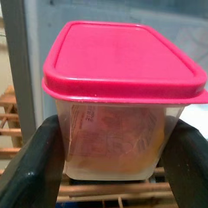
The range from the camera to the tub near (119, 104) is 6.3 cm.
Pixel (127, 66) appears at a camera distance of 7.4 cm.
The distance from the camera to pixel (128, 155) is 9.4 cm.
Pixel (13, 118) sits 38.4 cm from the camera.
